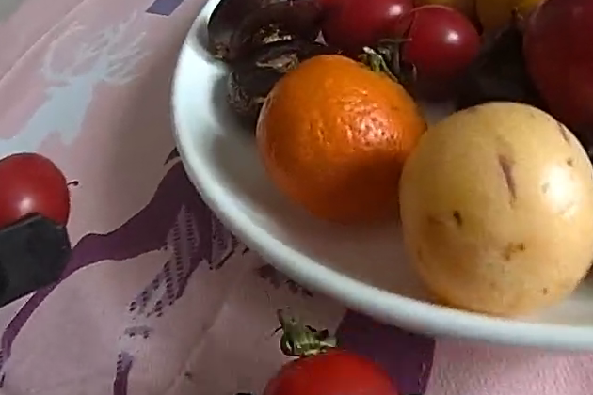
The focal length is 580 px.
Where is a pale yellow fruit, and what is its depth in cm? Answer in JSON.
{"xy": [499, 209], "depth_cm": 9.7}
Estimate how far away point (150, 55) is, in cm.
27.4
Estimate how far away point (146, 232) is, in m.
0.198
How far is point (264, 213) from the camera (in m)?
0.145
